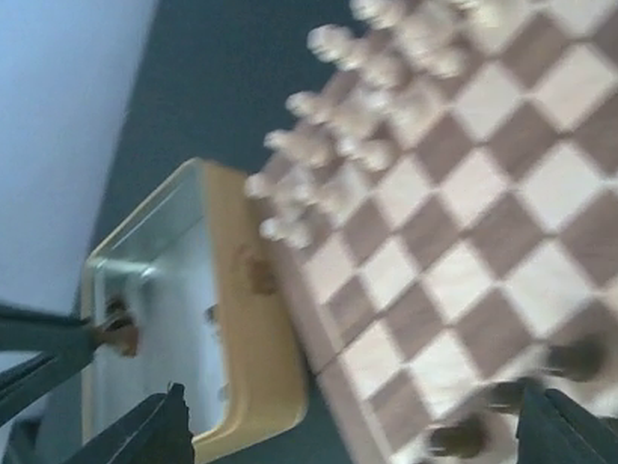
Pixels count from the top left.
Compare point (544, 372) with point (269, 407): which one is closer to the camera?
Point (544, 372), I think.

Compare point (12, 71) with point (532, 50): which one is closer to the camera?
Point (532, 50), I think.

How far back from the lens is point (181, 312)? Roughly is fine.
It's 482 mm away.

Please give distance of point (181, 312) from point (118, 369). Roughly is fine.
68 mm or so.

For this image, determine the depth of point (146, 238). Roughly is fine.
The depth is 493 mm.

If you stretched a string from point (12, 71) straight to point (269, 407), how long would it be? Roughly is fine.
Around 507 mm, point to point.

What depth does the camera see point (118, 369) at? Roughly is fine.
Around 481 mm.

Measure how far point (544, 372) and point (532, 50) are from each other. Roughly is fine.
Best guess: 140 mm.

